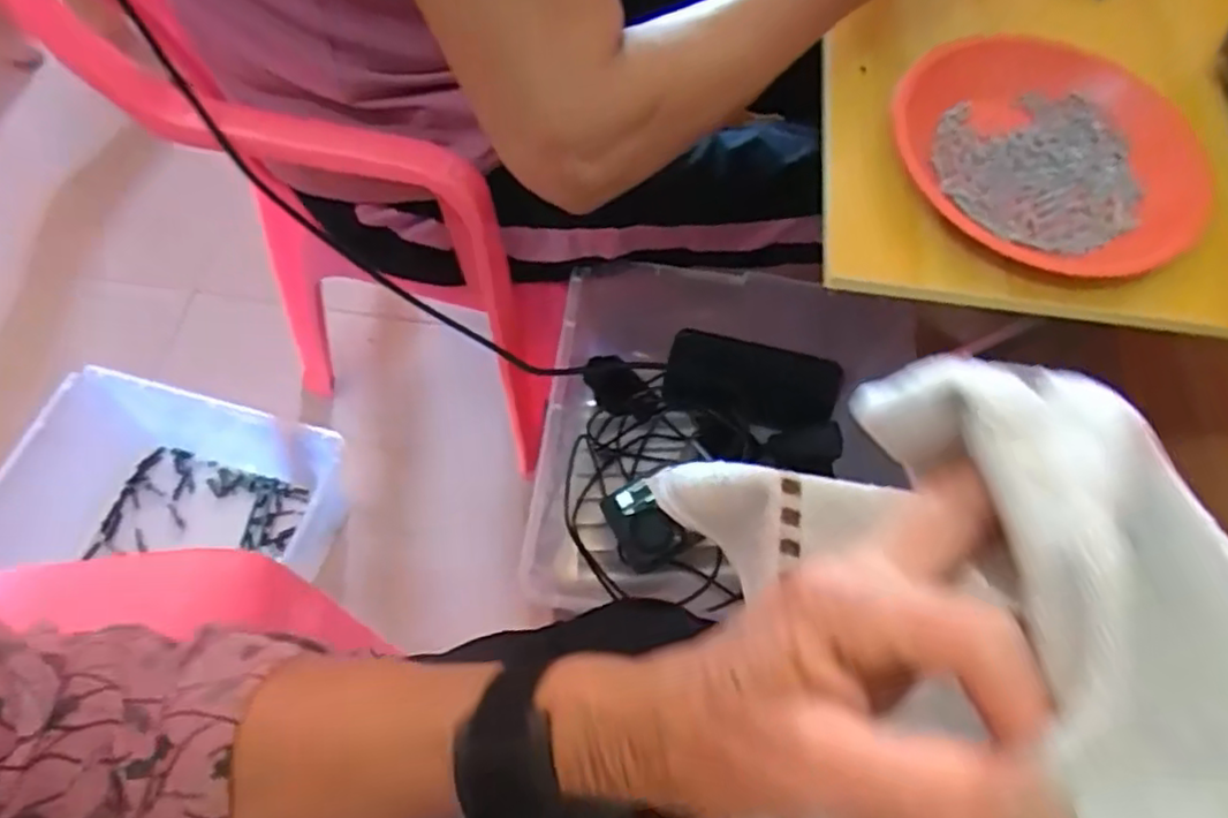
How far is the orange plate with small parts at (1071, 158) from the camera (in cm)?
48.2
